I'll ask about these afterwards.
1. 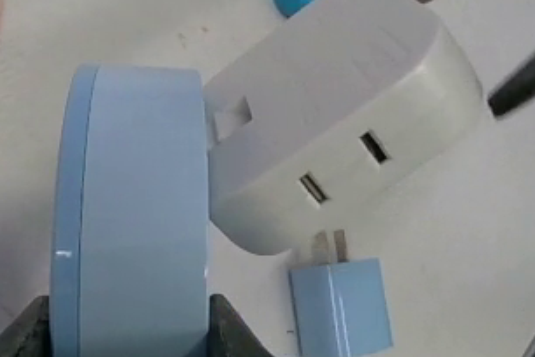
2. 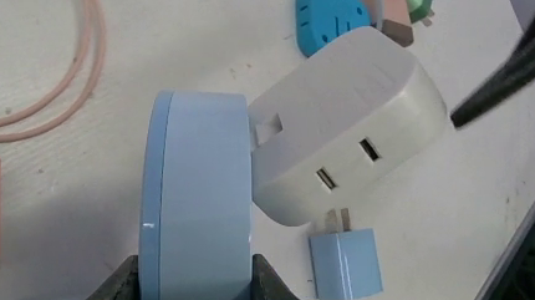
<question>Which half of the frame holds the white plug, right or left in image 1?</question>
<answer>right</answer>
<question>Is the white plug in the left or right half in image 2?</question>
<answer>right</answer>
